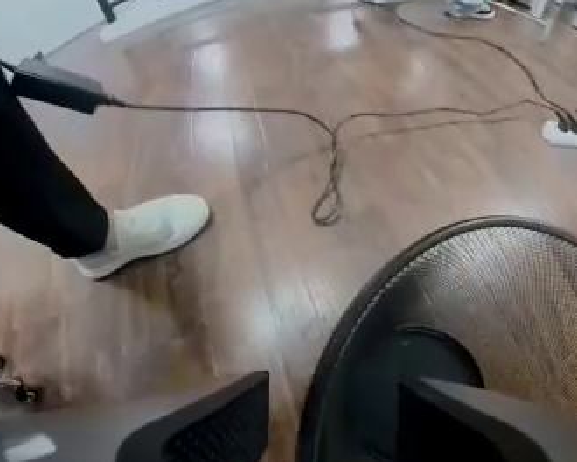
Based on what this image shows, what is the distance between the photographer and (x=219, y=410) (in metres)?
0.061

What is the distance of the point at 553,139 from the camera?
41.9 centimetres

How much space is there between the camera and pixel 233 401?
0.068m

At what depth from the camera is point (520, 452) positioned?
29 millimetres

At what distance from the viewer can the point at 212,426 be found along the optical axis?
2.29 inches

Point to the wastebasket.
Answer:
(546, 322)

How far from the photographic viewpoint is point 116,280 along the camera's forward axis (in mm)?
489

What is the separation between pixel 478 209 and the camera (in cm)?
39.4

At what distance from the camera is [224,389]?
2.92 inches
